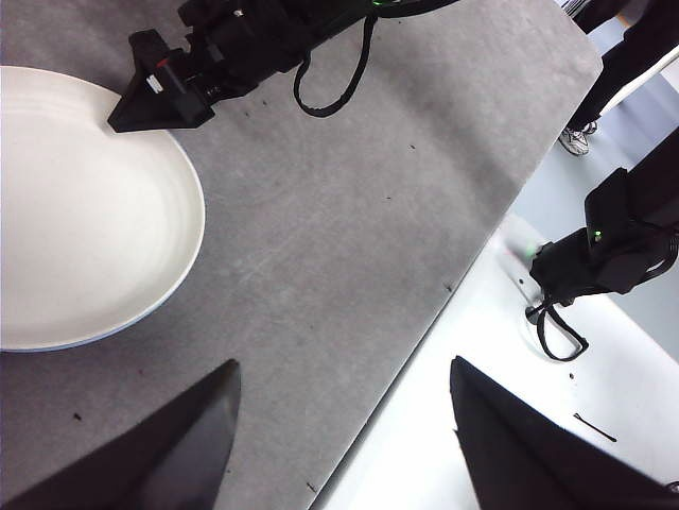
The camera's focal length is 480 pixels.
Depth to the white plate at (x=86, y=213), please. Answer in centimetres. Number only.
Answer: 33.6
The desk at (x=350, y=191) is how far from the camera in centimetres? Number only.
Answer: 46.0
How far would I have to move to get from the desk at (x=350, y=191) to the white plate at (x=86, y=213) in a straight line in centimetres? Number only.
Answer: 22.4
From the camera, how far is the spot at (x=255, y=356) in centimetres? Number only.
Answer: 35.8
How far apart are the spot at (x=38, y=165) and the spot at (x=590, y=325) in real space, point to point in centimetres? Number only.
Answer: 54.0
